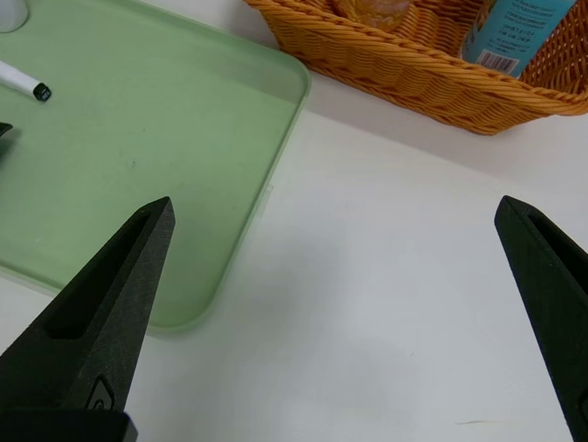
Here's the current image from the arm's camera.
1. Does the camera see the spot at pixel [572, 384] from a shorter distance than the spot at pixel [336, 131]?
yes
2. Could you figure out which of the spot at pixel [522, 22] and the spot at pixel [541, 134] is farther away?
The spot at pixel [541, 134] lies farther out.
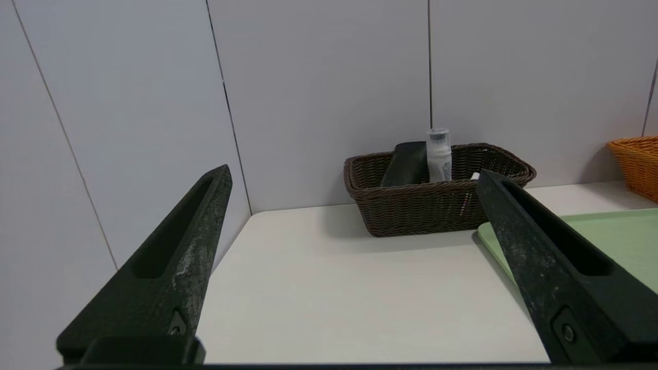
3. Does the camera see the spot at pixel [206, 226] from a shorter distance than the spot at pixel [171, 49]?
yes
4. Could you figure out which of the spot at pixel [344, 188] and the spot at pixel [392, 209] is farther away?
The spot at pixel [344, 188] lies farther out.
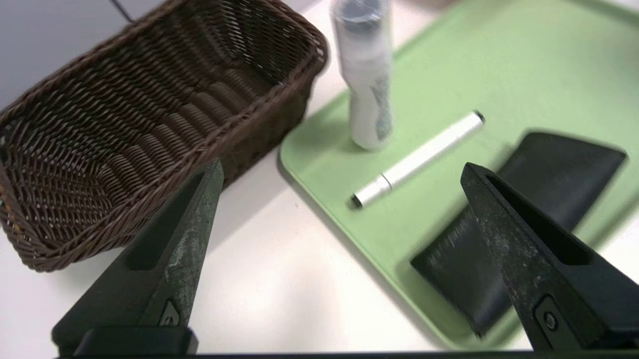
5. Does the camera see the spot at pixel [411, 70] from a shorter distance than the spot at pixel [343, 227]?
no
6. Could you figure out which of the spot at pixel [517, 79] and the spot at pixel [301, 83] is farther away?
The spot at pixel [517, 79] lies farther out.
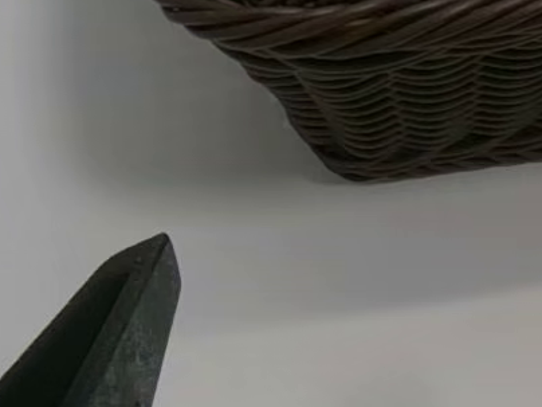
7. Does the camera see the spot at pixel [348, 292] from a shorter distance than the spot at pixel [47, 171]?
yes
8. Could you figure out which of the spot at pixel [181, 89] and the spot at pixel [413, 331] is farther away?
The spot at pixel [181, 89] lies farther out.
